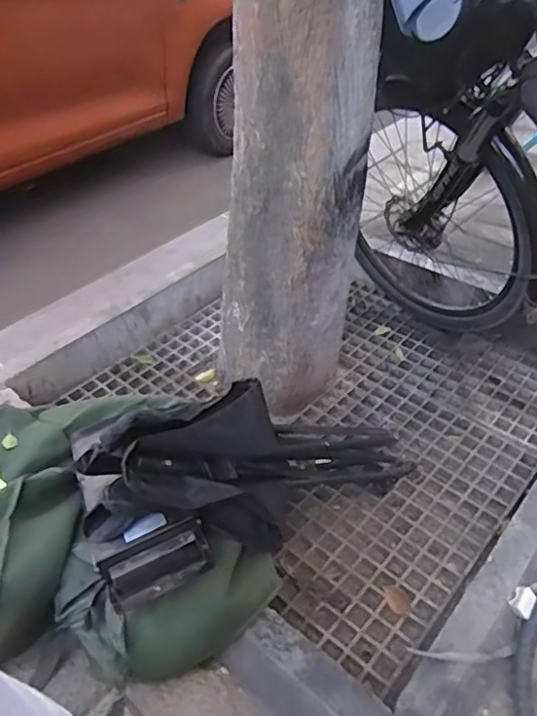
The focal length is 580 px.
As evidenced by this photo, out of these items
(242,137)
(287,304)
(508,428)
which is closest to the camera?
(242,137)

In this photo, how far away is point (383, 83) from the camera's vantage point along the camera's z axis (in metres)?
1.162

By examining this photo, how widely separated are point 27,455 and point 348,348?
817 mm

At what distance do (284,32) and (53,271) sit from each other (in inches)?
60.75

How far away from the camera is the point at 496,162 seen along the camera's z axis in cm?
120.9

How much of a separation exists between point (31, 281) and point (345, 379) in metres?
1.335

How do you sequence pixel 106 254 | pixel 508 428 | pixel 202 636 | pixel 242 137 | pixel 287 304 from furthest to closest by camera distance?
1. pixel 106 254
2. pixel 508 428
3. pixel 287 304
4. pixel 242 137
5. pixel 202 636

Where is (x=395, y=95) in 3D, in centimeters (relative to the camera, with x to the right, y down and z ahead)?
(26.3, -54.3, 119.4)

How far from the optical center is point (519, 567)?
942 millimetres

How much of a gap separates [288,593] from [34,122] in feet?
5.876

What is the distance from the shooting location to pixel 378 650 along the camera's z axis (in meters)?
0.953

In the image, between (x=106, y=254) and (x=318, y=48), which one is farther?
(x=106, y=254)

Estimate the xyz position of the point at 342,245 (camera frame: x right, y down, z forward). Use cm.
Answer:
(14.6, -22.1, 113.6)

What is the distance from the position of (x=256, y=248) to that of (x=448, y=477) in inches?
24.22

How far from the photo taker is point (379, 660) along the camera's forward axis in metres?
0.941

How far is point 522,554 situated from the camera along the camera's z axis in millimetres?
956

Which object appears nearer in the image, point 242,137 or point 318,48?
point 318,48

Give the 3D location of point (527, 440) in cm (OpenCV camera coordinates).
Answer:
(57.2, 18.1, 127.5)

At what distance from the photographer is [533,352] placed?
1.454 meters

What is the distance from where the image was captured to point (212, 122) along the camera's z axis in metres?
2.589

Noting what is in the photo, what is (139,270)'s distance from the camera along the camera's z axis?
171.2 centimetres

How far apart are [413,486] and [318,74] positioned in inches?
31.04

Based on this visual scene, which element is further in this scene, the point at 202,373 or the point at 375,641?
the point at 202,373
